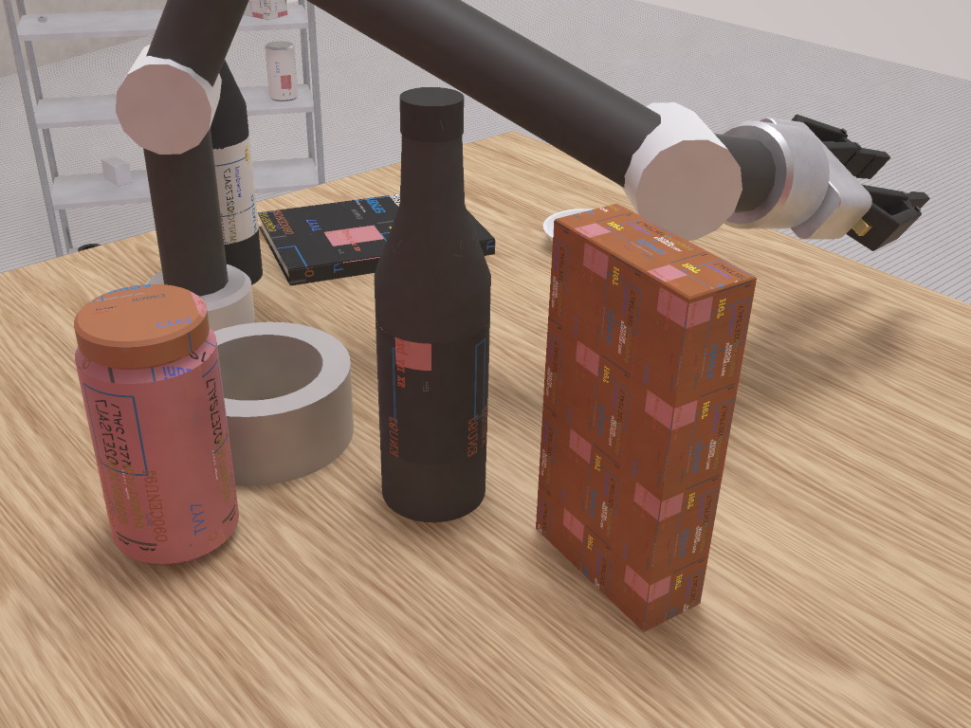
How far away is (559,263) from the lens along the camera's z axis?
48.9 centimetres

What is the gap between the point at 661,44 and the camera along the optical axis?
16.907ft

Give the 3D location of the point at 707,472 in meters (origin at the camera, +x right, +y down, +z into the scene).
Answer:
(0.102, 0.050, 0.482)

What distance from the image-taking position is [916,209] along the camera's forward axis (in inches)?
28.14

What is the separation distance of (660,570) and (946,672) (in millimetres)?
144

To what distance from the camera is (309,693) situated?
1.571ft

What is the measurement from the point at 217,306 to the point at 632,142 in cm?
31.9

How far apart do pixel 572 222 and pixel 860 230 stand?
0.281 metres

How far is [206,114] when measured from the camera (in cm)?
65.7

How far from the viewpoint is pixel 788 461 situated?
64.0cm

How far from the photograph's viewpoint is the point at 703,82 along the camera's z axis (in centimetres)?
459.7

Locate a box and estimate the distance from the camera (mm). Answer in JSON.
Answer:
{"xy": [637, 406], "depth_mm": 468}

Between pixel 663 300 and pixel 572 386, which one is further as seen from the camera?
pixel 572 386

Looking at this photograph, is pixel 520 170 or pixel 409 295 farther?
pixel 520 170

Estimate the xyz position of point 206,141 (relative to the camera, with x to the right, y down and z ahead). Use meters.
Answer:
(-0.183, -0.146, 0.688)

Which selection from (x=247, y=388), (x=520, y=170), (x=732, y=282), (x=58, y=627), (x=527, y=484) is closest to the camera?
(x=732, y=282)

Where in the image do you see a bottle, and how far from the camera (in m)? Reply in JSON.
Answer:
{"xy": [432, 323], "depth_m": 0.518}

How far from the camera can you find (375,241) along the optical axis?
0.866 m

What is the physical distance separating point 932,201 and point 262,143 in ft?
7.657
